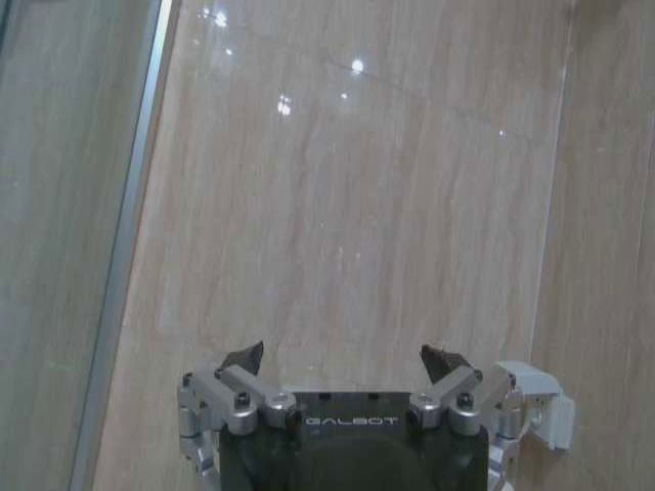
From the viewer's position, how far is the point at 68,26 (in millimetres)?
706

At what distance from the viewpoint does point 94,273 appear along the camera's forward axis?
0.692 m

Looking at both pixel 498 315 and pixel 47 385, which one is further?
pixel 498 315

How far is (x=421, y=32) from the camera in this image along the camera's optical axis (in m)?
0.890

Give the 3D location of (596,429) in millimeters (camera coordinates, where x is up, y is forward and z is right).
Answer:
(-289, 714, 586)

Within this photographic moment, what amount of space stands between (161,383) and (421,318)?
63.4 centimetres

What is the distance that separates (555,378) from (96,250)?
1099mm

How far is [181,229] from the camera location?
770 mm

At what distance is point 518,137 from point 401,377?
1.983 ft

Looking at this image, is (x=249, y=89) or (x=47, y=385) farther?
(x=249, y=89)

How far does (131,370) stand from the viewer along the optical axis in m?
0.735

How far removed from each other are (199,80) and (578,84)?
3.341ft

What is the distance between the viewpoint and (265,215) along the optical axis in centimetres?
80.2

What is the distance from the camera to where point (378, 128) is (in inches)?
33.86

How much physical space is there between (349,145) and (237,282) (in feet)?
1.236

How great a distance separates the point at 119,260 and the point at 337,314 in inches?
19.80

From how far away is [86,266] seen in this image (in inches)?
26.78

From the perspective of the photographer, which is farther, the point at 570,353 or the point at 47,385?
the point at 570,353

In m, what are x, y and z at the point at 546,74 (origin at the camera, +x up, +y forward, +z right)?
(0.389, 0.947, 0.633)

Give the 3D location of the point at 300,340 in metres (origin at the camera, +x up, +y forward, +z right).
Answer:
(-0.160, 0.806, -0.069)

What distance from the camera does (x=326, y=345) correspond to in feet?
2.681
